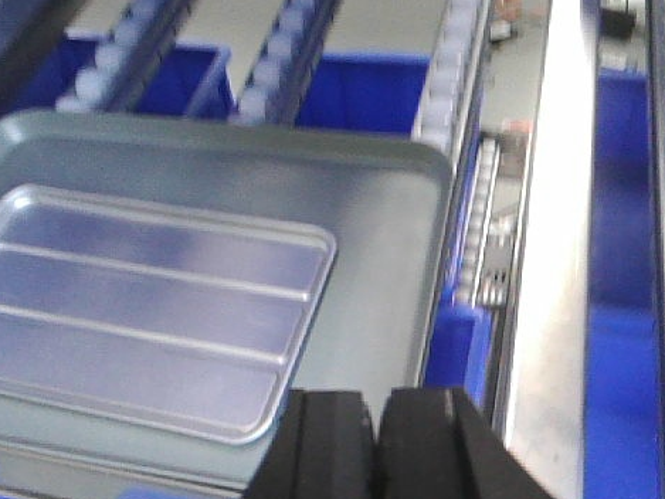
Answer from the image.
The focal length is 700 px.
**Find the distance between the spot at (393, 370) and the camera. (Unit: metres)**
0.377 m.

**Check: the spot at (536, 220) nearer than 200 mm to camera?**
No.

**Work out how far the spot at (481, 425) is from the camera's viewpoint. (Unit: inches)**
3.9 in.

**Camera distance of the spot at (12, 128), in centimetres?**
51.9 cm.

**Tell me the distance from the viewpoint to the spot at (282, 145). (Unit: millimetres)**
496 mm.

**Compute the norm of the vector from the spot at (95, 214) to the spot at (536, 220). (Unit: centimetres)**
28.4 cm.

